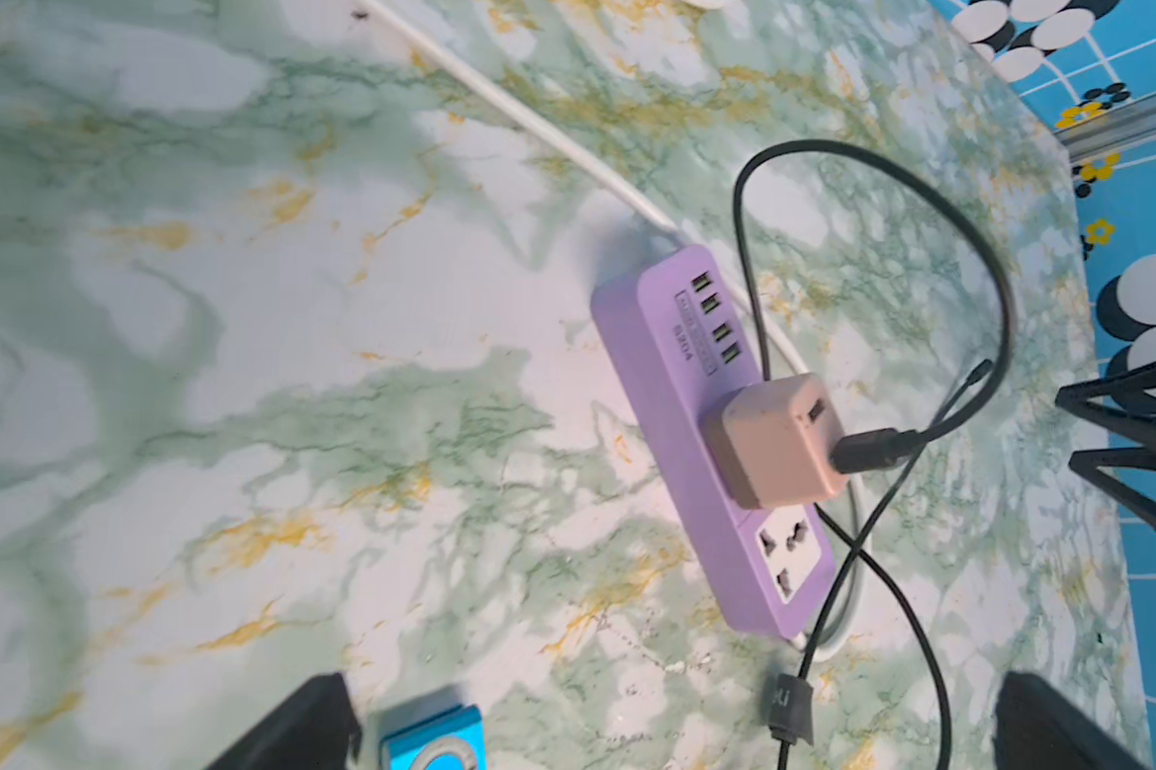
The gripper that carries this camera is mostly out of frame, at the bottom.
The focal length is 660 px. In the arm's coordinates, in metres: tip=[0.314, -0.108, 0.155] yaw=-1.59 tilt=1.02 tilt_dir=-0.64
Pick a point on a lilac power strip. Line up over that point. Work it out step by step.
Lilac power strip: pixel (670, 327)
Spot straight below the gripper: (323, 631)
Error right in the image ≈ 0.112 m
Error up in the image ≈ 0.105 m
Image right, in the arm's axes = (cos(yaw), sin(yaw)) = (cos(-1.59), sin(-1.59)) = (-0.019, -1.000)
Image up, in the arm's axes = (-sin(yaw), cos(yaw)) = (1.000, -0.019)
Move = error right × image right + error up × image up = 0.112 × (-0.019, -1.000) + 0.105 × (1.000, -0.019) = (0.103, -0.114) m
Goal = tip + move = (0.314, -0.108) + (0.103, -0.114) = (0.417, -0.222) m
Length of the move = √(0.103² + (-0.114)²) = 0.154 m
Already lined up (within 0.02 m)? 0.154 ≥ 0.02, so no
